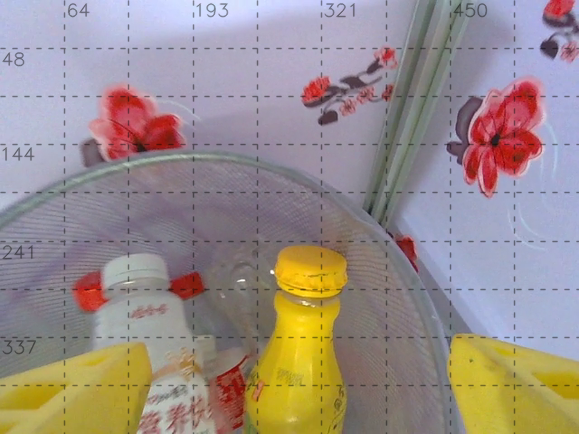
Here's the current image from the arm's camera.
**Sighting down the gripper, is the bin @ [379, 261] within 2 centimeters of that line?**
no

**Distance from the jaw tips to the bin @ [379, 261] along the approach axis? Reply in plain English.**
Projected onto the approach axis, the distance from the fingertips to the bin @ [379, 261] comes to 9.2 centimeters.

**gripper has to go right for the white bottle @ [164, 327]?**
no

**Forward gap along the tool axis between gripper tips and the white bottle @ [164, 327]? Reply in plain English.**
The remaining forward travel before the fingers are even with the white bottle @ [164, 327] is 8.8 centimeters.

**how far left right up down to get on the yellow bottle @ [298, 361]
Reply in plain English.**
Along its own axes, the gripper should go toward the yellow bottle @ [298, 361] by 0.2 centimeters to the right and 8.8 centimeters down.

